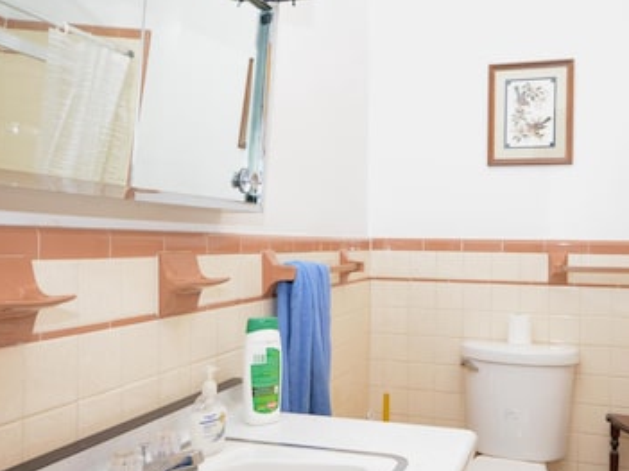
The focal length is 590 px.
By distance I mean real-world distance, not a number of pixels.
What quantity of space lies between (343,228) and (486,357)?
70 centimetres

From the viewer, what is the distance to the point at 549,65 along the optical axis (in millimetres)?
2198

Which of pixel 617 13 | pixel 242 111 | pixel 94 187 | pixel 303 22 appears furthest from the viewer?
pixel 617 13

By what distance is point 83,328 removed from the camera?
0.96 meters

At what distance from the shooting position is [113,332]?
1.03 metres

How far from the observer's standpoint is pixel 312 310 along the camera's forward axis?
1528mm

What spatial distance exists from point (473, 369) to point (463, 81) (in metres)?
1.13

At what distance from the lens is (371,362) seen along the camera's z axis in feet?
7.96

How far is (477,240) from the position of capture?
2.29 meters

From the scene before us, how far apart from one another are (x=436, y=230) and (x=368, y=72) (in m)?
0.71

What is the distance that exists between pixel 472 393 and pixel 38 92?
178 cm

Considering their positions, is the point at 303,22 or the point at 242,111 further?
the point at 303,22

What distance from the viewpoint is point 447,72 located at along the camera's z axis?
2.36 m

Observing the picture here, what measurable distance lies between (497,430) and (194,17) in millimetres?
1666

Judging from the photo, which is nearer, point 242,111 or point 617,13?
point 242,111

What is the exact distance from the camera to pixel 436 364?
2.33 metres

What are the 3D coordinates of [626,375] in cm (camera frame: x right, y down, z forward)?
(114, 51, 207)

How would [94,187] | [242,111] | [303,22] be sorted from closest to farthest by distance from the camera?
[94,187] < [242,111] < [303,22]

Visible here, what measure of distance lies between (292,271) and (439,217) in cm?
102

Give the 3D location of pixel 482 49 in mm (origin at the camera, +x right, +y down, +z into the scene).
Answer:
(671, -736, 2307)

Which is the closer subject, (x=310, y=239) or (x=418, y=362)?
(x=310, y=239)

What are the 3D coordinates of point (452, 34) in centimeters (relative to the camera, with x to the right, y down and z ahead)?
(56, -81, 236)

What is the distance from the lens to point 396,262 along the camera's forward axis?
2.40 metres
